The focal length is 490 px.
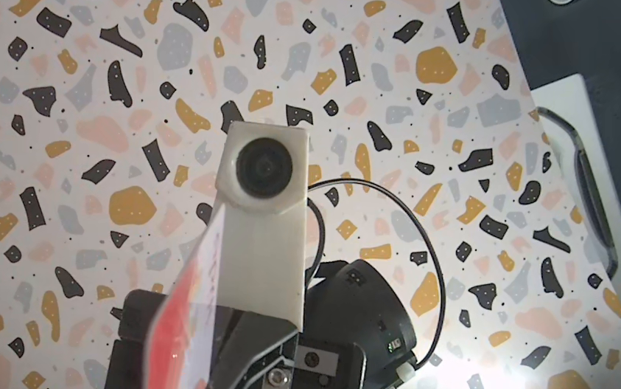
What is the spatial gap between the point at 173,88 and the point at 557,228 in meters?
0.615

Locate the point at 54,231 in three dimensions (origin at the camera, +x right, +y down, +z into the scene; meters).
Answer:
(-0.350, 0.044, 0.622)

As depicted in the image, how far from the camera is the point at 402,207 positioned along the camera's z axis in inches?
30.84

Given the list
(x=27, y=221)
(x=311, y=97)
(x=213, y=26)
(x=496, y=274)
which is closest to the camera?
(x=27, y=221)

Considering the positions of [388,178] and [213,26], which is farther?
[388,178]

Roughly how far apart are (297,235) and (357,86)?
0.609 meters

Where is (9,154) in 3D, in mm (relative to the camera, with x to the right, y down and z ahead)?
(-404, -55, 605)

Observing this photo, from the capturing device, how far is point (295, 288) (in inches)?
8.22

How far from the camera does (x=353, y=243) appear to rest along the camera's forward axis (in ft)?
2.539

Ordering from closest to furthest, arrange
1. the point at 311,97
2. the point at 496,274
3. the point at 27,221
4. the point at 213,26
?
the point at 27,221 → the point at 213,26 → the point at 311,97 → the point at 496,274

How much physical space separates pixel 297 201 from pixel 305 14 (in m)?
0.612

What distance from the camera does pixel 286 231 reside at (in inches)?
8.32

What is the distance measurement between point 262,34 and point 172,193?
0.247 m

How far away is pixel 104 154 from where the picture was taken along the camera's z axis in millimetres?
656

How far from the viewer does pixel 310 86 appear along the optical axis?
0.772 metres

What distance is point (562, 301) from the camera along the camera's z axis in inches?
34.66

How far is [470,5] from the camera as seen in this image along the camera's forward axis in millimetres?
871

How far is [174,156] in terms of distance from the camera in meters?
0.694

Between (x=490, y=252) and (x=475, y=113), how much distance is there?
19.5 cm

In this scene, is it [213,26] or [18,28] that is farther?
[213,26]

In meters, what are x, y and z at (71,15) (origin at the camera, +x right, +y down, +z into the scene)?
(-0.324, -0.228, 0.650)

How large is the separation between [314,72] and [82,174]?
36.1 centimetres
